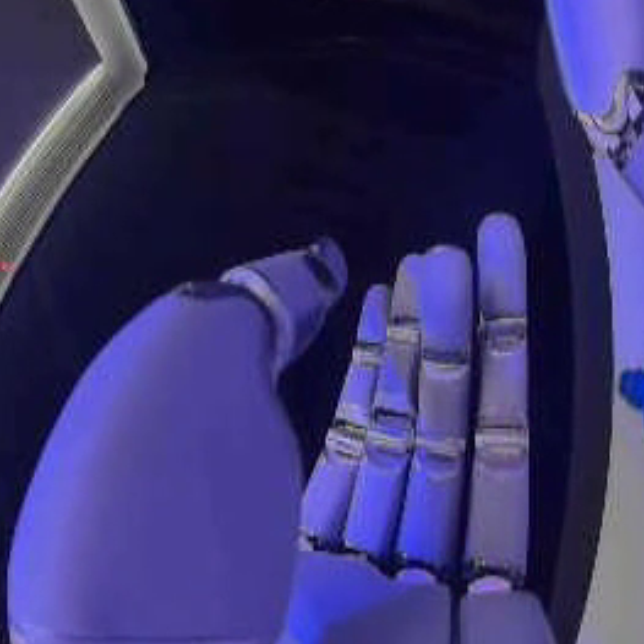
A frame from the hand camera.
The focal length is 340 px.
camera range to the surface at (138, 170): 996 mm
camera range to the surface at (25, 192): 860 mm
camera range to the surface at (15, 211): 832 mm
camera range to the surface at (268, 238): 838 mm
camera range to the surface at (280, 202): 890 mm
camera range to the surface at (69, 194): 979 mm
